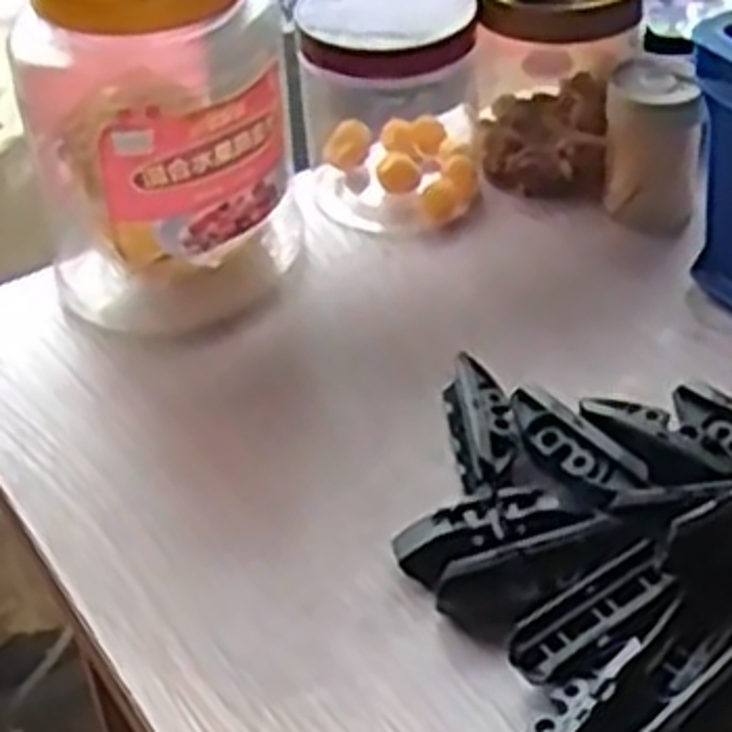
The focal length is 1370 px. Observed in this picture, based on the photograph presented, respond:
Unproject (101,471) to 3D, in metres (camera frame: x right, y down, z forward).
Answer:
(-0.106, 0.042, 0.562)

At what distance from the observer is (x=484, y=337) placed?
594 mm

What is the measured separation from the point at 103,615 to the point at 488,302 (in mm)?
226

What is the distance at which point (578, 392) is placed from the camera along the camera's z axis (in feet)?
1.814

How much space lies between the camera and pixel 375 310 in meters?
0.622

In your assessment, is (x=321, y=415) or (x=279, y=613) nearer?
(x=279, y=613)

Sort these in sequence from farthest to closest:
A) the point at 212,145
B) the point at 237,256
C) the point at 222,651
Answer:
the point at 237,256
the point at 212,145
the point at 222,651

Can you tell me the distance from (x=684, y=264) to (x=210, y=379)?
0.224m

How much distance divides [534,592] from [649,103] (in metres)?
0.250

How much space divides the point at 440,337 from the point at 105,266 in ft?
0.556

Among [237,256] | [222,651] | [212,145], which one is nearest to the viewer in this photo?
[222,651]

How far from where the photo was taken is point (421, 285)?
0.635 m

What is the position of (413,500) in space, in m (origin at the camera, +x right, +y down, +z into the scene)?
(0.018, 0.051, 0.524)

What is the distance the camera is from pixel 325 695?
467 millimetres

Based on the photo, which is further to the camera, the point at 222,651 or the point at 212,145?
the point at 212,145

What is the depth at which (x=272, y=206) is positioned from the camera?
2.020ft

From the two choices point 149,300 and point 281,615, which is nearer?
point 281,615

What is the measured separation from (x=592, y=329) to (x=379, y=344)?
0.307 feet

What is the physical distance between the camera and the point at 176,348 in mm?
608

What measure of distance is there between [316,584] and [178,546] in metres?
0.063

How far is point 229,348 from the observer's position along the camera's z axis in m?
0.609

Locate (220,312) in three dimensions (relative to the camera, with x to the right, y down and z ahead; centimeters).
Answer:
(-6.5, -2.4, 61.6)

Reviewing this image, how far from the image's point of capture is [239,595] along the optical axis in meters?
0.508
